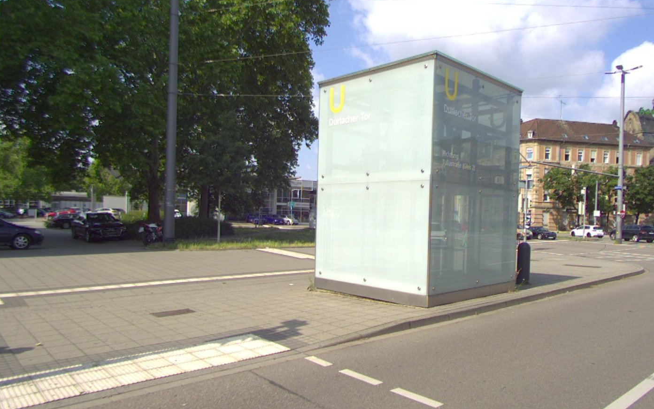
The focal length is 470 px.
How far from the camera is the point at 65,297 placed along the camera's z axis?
839 centimetres

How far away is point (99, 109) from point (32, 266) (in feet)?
32.3

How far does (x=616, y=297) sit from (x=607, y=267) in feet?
23.5

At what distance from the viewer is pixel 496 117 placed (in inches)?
364

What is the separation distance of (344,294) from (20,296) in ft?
19.2

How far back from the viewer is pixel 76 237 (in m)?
24.2

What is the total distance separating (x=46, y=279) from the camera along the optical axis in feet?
33.0

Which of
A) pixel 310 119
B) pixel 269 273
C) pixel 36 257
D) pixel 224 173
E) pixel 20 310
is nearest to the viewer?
pixel 20 310

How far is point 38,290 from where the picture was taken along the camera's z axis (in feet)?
29.3

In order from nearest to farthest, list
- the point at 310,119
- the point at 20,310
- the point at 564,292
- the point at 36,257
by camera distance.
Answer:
1. the point at 20,310
2. the point at 310,119
3. the point at 564,292
4. the point at 36,257

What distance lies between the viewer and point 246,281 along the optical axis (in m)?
10.8

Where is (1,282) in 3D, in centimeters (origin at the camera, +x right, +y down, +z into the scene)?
(-663, 154, 947)

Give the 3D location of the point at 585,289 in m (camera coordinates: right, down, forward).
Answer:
(6.22, 1.96, 11.13)

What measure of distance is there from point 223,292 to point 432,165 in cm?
481

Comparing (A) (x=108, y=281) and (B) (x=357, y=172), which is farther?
(A) (x=108, y=281)

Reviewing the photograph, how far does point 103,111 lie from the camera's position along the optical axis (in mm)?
20118

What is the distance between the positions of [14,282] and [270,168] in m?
25.0

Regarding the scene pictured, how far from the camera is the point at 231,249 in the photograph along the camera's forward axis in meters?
17.4

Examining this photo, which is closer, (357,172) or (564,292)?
(357,172)

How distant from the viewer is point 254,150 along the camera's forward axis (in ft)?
129

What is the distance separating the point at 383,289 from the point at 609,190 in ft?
269

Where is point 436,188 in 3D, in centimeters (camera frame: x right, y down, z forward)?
(184, -26, 784)

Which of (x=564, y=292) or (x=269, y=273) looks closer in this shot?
(x=564, y=292)
